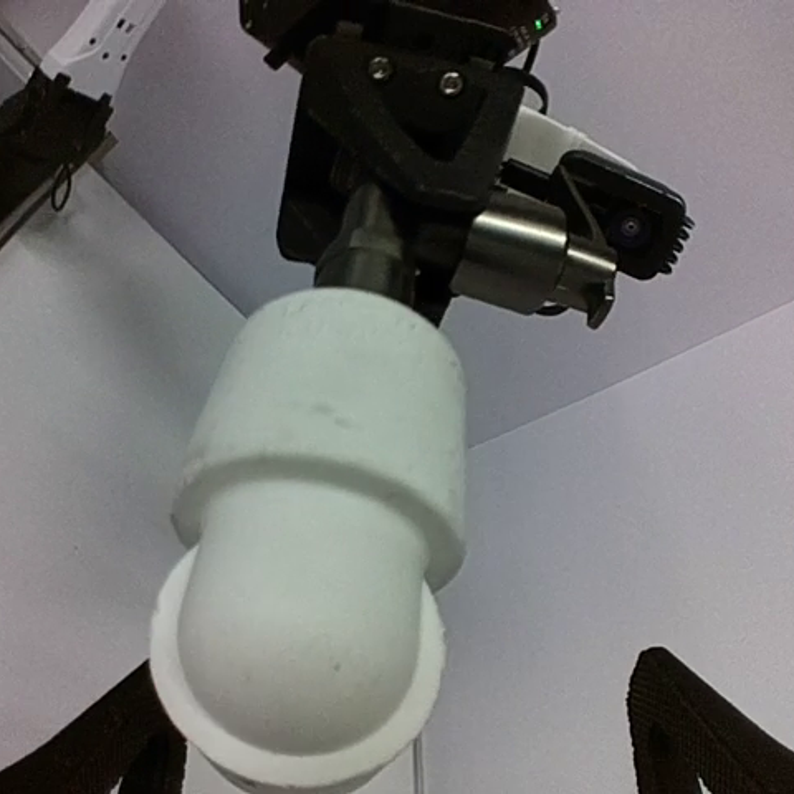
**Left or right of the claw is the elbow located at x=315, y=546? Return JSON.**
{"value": "left"}

